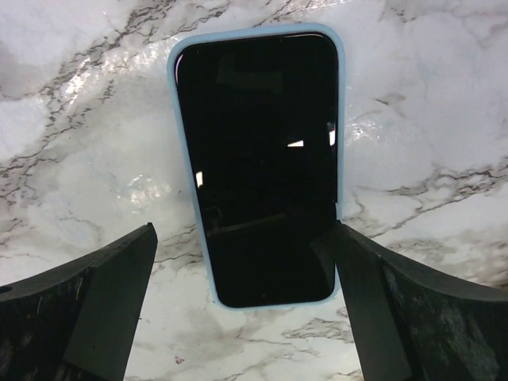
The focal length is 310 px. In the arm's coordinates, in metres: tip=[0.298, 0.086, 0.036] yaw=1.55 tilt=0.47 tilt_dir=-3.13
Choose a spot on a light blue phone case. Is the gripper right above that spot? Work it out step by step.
Light blue phone case: pixel (294, 28)
Where the gripper would land: (244, 220)
Gap right in the image ≈ 0.022 m
Gap up in the image ≈ 0.088 m
Image right, in the arm's axes = (cos(yaw), sin(yaw)) = (cos(1.55), sin(1.55)) = (0.021, 1.000)
Image up, in the arm's axes = (-sin(yaw), cos(yaw)) = (-1.000, 0.021)
Move = gap right · image right + gap up · image up = 0.022 · (0.021, 1.000) + 0.088 · (-1.000, 0.021) = (-0.088, 0.024) m
Target = tip + move = (0.298, 0.086) + (-0.088, 0.024) = (0.210, 0.110) m
Distance to move = √((-0.088)² + 0.024²) = 0.091 m
Lined up (within 0.02 m)? 0.091 ≥ 0.02, so no
